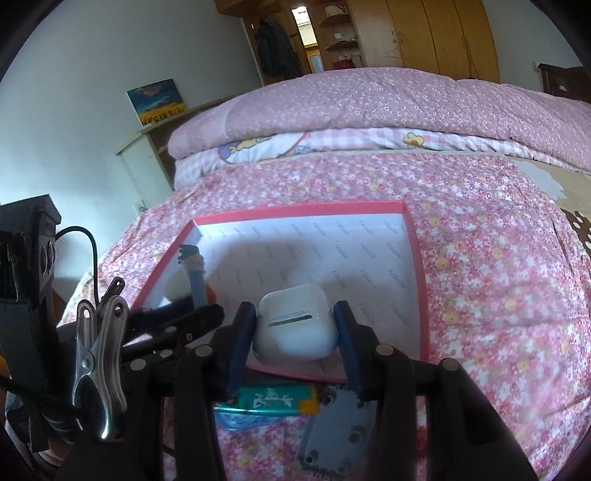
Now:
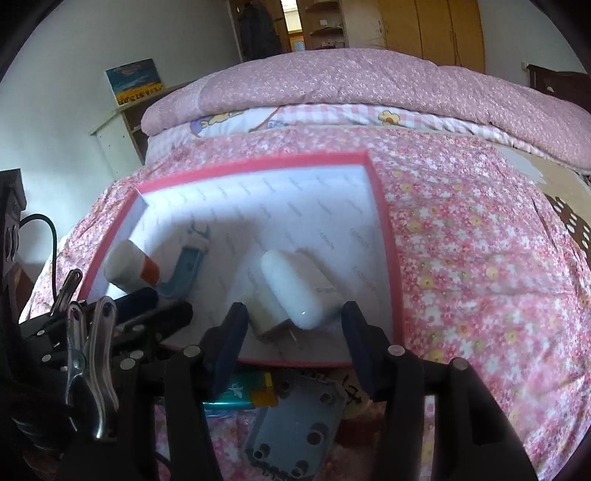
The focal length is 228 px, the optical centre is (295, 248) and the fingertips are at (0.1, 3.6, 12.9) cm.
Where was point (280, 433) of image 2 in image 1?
[326, 438]
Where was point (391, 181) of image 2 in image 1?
[420, 215]
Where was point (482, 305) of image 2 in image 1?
[499, 338]
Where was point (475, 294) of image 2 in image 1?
[494, 327]
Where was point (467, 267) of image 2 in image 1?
[488, 301]
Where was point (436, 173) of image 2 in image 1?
[462, 202]
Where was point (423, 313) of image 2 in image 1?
[447, 347]
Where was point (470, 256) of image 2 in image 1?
[491, 290]
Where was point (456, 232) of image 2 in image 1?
[480, 267]
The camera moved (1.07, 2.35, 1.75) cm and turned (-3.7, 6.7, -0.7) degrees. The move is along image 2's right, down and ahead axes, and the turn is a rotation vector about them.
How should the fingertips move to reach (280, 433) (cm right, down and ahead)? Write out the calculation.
Match in image 1: (326, 438)
Lens distortion: too large to triangulate
Depth ≈ 8.9 cm
Right of the camera ≈ -0.8 cm
Down from the camera ≈ 9.6 cm
From the fingertips = (right, down, depth) - fingertips = (-0.8, 9.6, 8.9) - (0.1, 3.6, 12.9) = (-0.9, 6.0, -4.0) cm
Between the fingers? no
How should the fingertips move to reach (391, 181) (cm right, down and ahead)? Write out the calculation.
Match in image 1: (420, 215)
Lens distortion: too large to triangulate
Depth ≈ 24.1 cm
Right of the camera ≈ 11.2 cm
Down from the camera ≈ -7.8 cm
From the fingertips = (right, down, depth) - fingertips = (11.2, -7.8, 24.1) - (0.1, 3.6, 12.9) = (11.1, -11.4, 11.2) cm
Between the fingers? no
